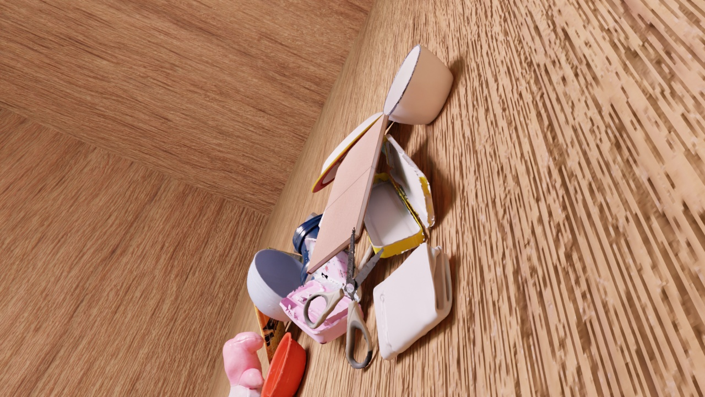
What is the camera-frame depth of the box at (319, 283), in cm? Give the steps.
Opposite edges: (282, 309), (347, 254)
Physical size parallel to the image plane ≈ 12.4 cm
Apparent size = √((347 − 282)² + (309 − 254)²) = 85 px
Focal length ≈ 510 px
Depth = focal length × physical size ÷ apparent size = 510 × 12.4 ÷ 85 = 74.4 cm
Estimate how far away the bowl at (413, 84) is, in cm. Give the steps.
Opposite edges: (431, 51), (395, 122)
Physical size parallel to the image plane ≈ 11.6 cm
Apparent size = √((431 − 395)² + (122 − 51)²) = 80 px
Depth = focal length × physical size ÷ apparent size = 510 × 11.6 ÷ 80 = 74.0 cm
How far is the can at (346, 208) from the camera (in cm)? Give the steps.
Opposite edges: (362, 172), (346, 246)
Physical size parallel to the image plane ≈ 13.2 cm
Apparent size = √((362 − 346)² + (246 − 172)²) = 76 px
Depth = focal length × physical size ÷ apparent size = 510 × 13.2 ÷ 76 = 88.6 cm
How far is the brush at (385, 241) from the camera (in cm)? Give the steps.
Opposite edges: (376, 183), (359, 289)
Physical size parallel to the image plane ≈ 15.8 cm
Apparent size = √((376 − 359)² + (289 − 183)²) = 107 px
Depth = focal length × physical size ÷ apparent size = 510 × 15.8 ÷ 107 = 75.3 cm
